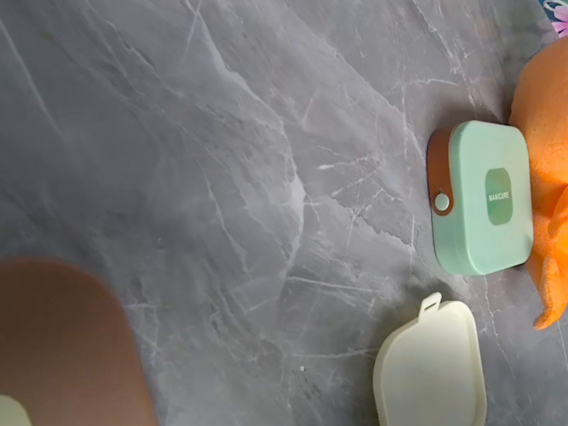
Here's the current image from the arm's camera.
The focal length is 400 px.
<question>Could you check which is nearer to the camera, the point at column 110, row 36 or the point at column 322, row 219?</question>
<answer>The point at column 110, row 36</answer>
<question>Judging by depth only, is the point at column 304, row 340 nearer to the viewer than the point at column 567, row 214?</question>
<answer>Yes</answer>
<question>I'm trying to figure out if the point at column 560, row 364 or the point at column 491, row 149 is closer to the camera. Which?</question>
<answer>The point at column 491, row 149</answer>
